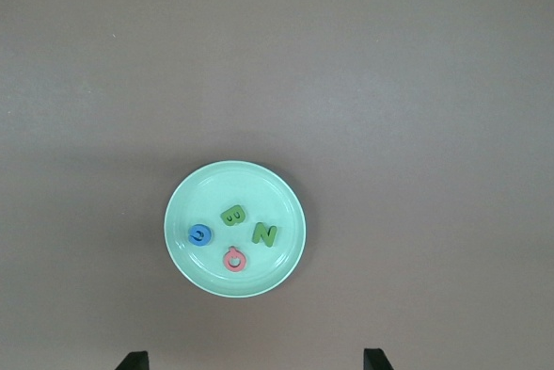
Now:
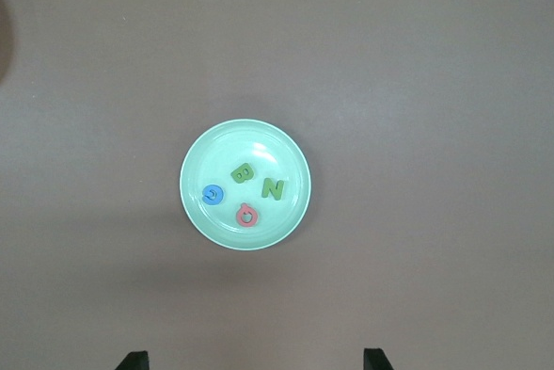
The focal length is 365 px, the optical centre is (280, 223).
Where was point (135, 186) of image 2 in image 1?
[117, 220]
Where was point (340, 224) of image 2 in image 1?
[333, 274]
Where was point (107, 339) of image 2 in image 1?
out of view
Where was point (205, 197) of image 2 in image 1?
[191, 237]
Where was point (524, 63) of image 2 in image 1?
[548, 120]
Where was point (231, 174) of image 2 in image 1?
[221, 215]
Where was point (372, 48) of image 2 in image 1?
[385, 91]
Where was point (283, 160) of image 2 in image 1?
[278, 204]
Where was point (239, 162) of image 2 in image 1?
[230, 203]
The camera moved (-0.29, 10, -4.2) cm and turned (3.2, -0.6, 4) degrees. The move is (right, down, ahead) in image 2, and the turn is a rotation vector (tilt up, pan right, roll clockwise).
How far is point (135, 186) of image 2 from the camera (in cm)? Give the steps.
Same point in image 1: (117, 220)
Lens distortion: small
Without the rotation = (117, 220) rotated by (-3.2, 0.6, -4) degrees = (122, 252)
Disparity in y = 252 − 186 = 66 px
Pixels from centre = 252 − 223 = 29 px
Depth = (focal length × move down − pixels from centre × move ahead) / disparity = (365 × 10 − 29 × (-4.2)) / 66 = (3650 − (-121.8)) / 66 = 3771.8 / 66 = 57.1 cm
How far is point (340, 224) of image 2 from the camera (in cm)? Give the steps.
Same point in image 1: (333, 274)
Lens distortion: small
Without the rotation = (333, 274) rotated by (-3.2, 0.6, -4) degrees = (342, 291)
Disparity in y = 291 − 224 = 67 px
Pixels from centre = 291 − 223 = 68 px
Depth = (focal length × move down − pixels from centre × move ahead) / disparity = (365 × 10 − 68 × (-4.2)) / 67 = (3650 − (-285.6)) / 67 = 3935.6 / 67 = 58.7 cm
